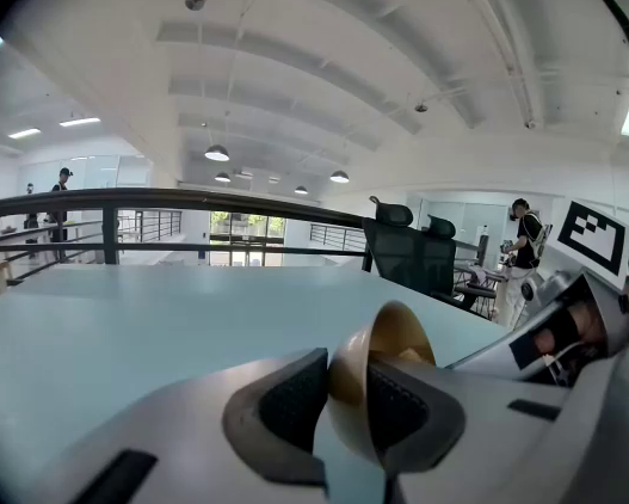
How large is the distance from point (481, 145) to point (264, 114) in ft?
15.984

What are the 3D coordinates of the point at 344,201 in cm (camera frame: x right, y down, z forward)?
(105.8, -186.4, 641.0)

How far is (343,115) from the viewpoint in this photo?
3700 mm

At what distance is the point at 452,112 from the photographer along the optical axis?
2525mm

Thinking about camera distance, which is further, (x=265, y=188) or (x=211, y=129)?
(x=265, y=188)

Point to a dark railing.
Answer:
(139, 201)

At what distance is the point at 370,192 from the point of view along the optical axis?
5392 mm

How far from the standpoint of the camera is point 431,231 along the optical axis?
1.176 metres

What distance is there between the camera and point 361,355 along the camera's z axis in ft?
0.276

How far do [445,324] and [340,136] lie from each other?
5.333m

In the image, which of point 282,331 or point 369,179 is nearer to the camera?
point 282,331

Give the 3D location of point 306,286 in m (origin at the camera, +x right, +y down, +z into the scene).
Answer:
(-0.025, 0.098, 0.518)

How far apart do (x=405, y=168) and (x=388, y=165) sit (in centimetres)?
57.1

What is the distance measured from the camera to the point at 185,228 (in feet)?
19.109

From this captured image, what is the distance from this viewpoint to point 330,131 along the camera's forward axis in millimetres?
4348

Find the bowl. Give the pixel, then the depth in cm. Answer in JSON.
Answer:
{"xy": [392, 324], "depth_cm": 12.5}

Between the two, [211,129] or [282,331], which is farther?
[211,129]

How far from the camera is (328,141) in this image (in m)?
4.847

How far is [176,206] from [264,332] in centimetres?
72.0
